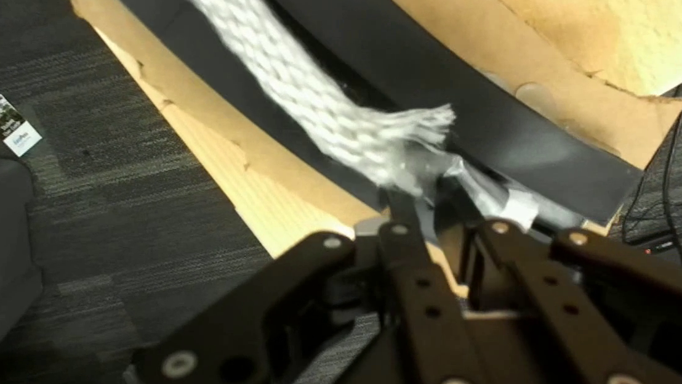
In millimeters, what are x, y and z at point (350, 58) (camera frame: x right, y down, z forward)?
(4, -53, 179)

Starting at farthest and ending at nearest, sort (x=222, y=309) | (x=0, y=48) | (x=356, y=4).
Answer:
(x=0, y=48) → (x=356, y=4) → (x=222, y=309)

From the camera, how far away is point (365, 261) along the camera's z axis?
0.12 m

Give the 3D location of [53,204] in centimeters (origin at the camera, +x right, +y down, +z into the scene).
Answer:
(-78.3, 3.4, 125.3)

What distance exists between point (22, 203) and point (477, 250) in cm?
136.9

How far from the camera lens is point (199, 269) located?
1.29 meters

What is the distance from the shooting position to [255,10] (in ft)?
0.55

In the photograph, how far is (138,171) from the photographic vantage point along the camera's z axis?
120.9 cm

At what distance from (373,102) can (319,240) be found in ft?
0.29

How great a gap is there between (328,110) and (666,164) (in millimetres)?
1446

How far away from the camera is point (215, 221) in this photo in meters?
1.25

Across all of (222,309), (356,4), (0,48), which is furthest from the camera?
(0,48)

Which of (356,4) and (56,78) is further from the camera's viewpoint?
(56,78)

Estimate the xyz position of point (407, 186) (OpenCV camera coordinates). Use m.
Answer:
(0.026, -0.002, 0.177)

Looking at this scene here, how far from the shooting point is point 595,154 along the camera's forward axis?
0.598 feet

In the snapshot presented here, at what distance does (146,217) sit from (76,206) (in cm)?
19.1

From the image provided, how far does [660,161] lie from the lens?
127.7 cm

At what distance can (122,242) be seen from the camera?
1.28 meters

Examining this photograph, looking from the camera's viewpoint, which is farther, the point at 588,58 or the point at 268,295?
the point at 588,58

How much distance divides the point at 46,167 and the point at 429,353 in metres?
1.40

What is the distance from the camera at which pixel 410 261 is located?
10.4cm

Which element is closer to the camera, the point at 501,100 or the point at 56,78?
the point at 501,100

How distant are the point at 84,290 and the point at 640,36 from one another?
147.3cm
